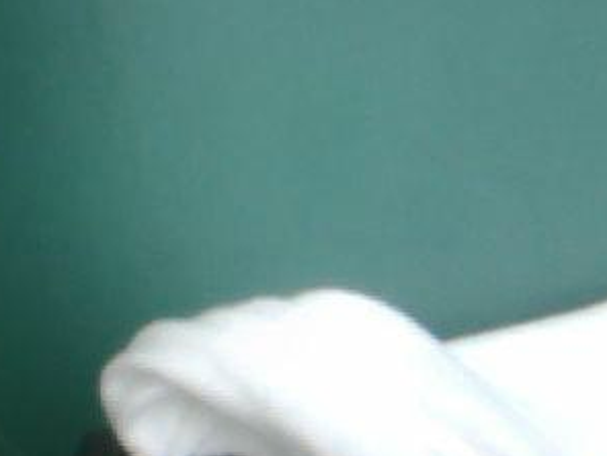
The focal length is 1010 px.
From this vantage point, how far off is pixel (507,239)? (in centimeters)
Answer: 18.6 cm.
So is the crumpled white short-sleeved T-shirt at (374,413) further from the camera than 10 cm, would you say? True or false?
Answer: True.
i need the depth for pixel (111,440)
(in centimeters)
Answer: 11.1 cm.
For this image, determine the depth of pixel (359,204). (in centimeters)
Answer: 18.7 cm.
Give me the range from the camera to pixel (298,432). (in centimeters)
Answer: 16.0 cm.
